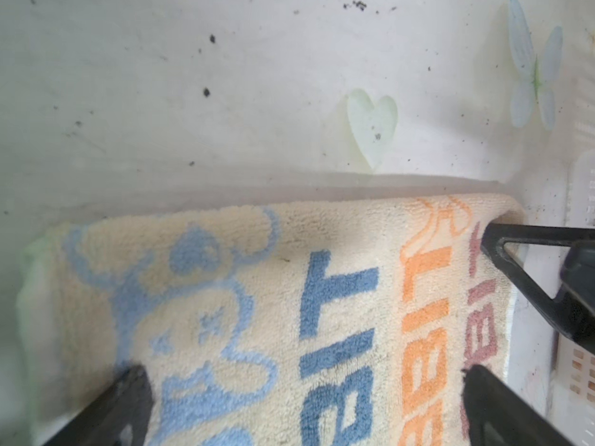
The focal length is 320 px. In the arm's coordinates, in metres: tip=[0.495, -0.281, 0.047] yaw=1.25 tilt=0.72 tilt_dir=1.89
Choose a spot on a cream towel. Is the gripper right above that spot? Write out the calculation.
Cream towel: at (305, 320)
Where the gripper would land: (265, 353)
Error right in the image ≈ 0.018 m
Error up in the image ≈ 0.007 m
Image right, in the arm's axes = (cos(yaw), sin(yaw)) = (cos(1.25), sin(1.25)) = (0.315, 0.949)
Image up, in the arm's axes = (-sin(yaw), cos(yaw)) = (-0.949, 0.315)
Move = error right * image right + error up * image up = 0.018 * (0.315, 0.949) + 0.007 * (-0.949, 0.315) = (-0.001, 0.019) m
Goal = tip + move = (0.495, -0.281) + (-0.001, 0.019) = (0.494, -0.262) m
Distance to move = sqrt((-0.001)^2 + 0.019^2) = 0.019 m
Lined up (within 0.02 m)? 0.019 < 0.02, so yes
